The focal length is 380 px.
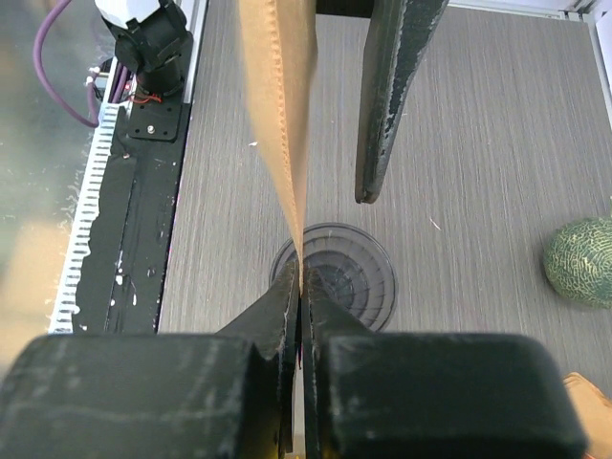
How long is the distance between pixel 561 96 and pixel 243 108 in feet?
1.801

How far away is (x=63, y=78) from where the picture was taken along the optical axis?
0.565 meters

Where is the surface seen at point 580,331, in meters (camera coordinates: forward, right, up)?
(0.526, 0.388, -0.145)

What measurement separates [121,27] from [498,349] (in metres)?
0.513

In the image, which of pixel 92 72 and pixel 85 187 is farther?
pixel 92 72

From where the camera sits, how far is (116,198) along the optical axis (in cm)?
51.4

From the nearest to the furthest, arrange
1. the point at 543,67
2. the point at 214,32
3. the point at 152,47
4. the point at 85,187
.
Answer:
the point at 152,47 → the point at 85,187 → the point at 214,32 → the point at 543,67

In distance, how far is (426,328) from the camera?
507 mm

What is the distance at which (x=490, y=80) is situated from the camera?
0.640 meters

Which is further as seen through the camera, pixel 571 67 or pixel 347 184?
pixel 571 67

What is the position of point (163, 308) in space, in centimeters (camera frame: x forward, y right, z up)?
(48.2, -18.7, -10.2)

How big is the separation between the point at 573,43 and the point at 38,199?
0.927 meters

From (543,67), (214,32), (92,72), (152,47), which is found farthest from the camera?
(543,67)

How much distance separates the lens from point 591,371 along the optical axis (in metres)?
0.511

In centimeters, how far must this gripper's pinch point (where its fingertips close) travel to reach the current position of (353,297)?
19.8

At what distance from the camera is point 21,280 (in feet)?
1.555

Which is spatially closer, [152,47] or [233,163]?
[152,47]

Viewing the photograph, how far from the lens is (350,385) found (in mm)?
32

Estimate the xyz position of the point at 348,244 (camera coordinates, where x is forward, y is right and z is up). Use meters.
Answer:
(0.328, 0.036, -0.013)

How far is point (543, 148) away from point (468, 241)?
0.731 ft

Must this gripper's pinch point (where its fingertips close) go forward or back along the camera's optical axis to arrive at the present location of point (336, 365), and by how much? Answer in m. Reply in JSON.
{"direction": "back", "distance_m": 0.115}

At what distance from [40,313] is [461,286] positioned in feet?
1.829

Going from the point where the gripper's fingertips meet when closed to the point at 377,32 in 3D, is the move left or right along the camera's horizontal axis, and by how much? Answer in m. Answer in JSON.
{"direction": "right", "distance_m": 0.024}

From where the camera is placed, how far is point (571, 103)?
644mm

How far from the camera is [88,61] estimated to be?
0.577 m

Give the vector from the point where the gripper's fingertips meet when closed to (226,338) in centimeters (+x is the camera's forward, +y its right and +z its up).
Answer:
(-11.5, -0.5, 0.8)
